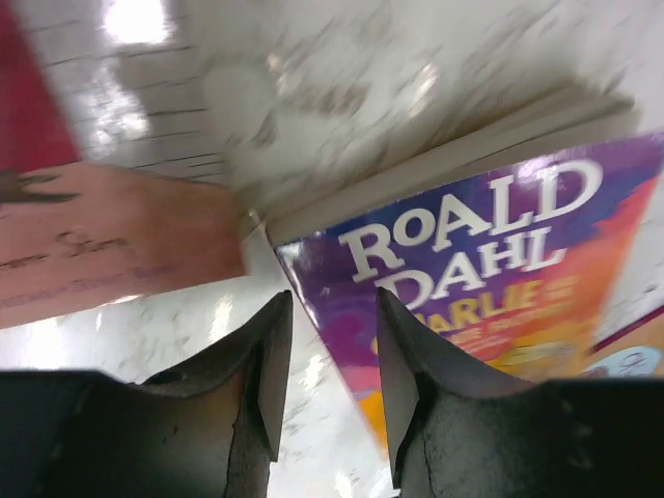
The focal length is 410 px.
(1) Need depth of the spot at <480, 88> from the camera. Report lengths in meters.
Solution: 0.138
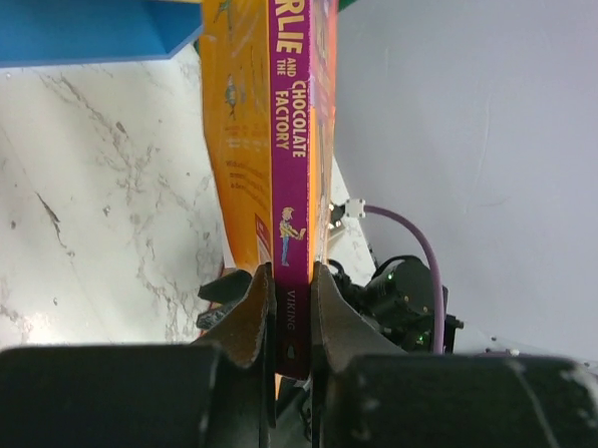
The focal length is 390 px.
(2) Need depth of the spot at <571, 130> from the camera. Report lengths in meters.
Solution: 0.590
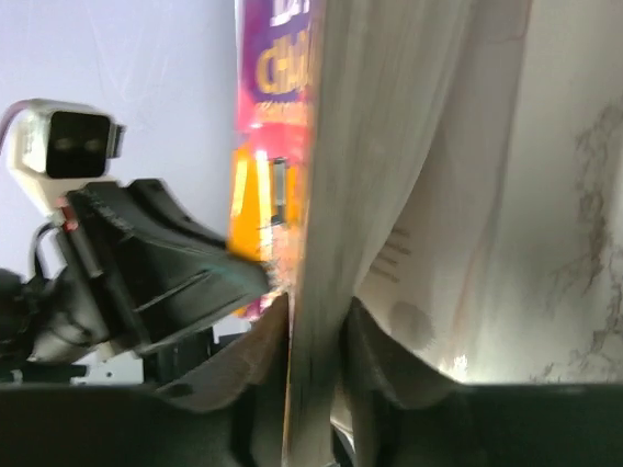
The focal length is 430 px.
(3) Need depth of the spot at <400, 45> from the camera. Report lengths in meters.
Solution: 0.115
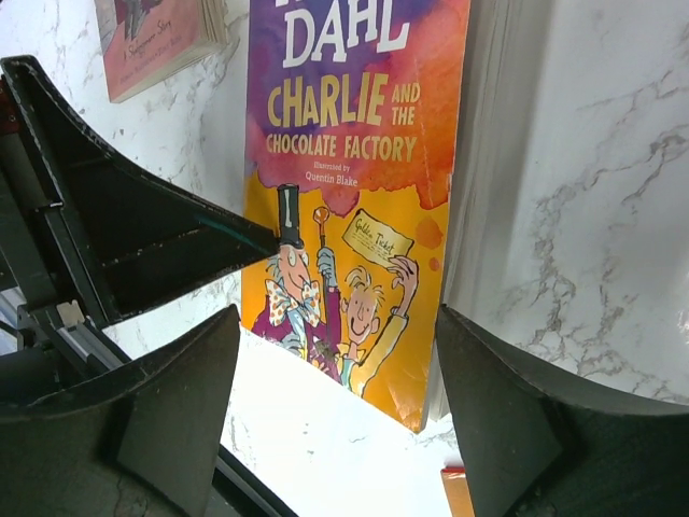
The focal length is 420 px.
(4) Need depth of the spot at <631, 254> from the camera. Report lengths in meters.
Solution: 0.140
